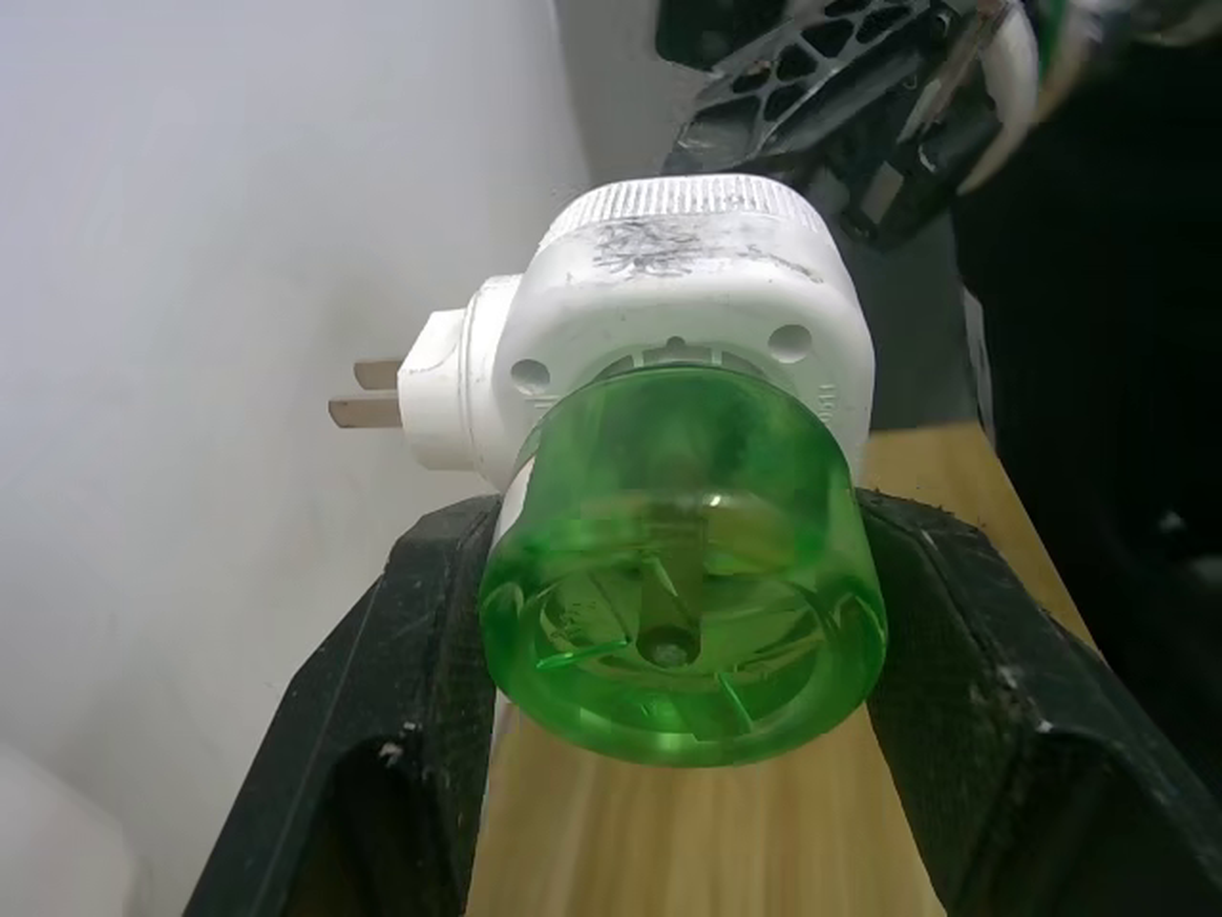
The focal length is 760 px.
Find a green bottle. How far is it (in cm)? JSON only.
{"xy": [680, 602], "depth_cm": 7.2}
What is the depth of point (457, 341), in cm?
11.1
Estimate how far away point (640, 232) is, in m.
0.096
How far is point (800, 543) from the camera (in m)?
0.068
